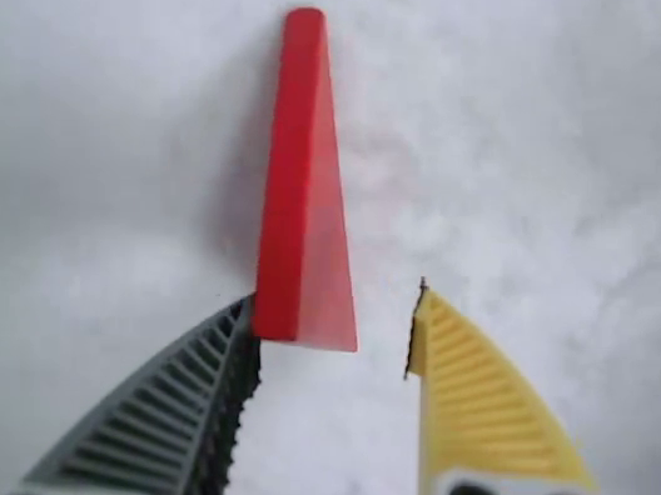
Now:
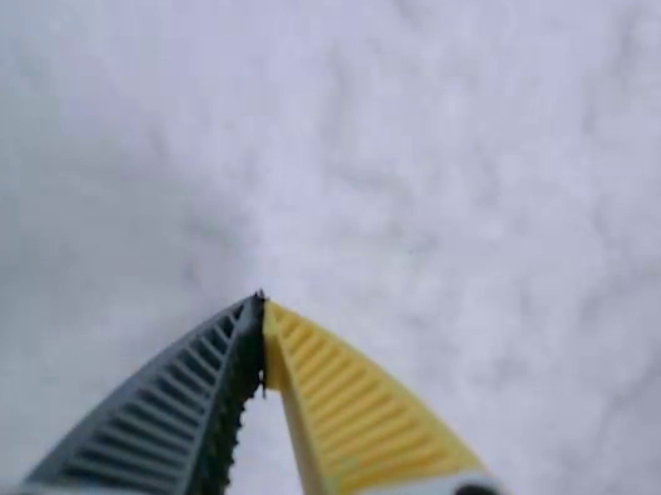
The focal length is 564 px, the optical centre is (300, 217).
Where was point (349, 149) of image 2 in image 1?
[348, 117]
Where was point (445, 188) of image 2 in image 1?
[441, 137]
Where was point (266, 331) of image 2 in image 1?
moved
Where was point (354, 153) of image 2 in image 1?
[353, 119]
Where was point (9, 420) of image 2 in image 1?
[87, 386]
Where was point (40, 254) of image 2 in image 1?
[81, 252]
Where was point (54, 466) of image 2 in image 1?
on the gripper
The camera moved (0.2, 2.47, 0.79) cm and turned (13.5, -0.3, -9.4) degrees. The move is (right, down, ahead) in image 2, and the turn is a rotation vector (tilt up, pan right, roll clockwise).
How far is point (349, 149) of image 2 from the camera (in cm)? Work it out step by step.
Match in image 1: (348, 117)
Lens distortion: small
With the camera's turn undone = (348, 117) rotated by (-13.5, 0.3, 9.4) degrees = (355, 260)
Disparity in y = 260 - 149 = 111 px
Pixels from centre = 260 - 217 = 43 px
Depth = (focal length * move down - pixels from centre * move ahead) / disparity = (564 * 2.47 - 43 * 0.79) / 111 = (1393.08 - 33.97) / 111 = 1359.11 / 111 = 12.2 cm
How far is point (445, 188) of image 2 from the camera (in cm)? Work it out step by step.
Match in image 1: (441, 137)
Lens distortion: small
With the camera's turn undone = (441, 137) rotated by (-13.5, 0.3, 9.4) degrees = (444, 294)
Disparity in y = 294 - 188 = 106 px
Pixels from centre = 294 - 217 = 77 px
Depth = (focal length * move down - pixels from centre * move ahead) / disparity = (564 * 2.47 - 77 * 0.79) / 106 = (1393.08 - 60.83) / 106 = 1332.25 / 106 = 12.6 cm
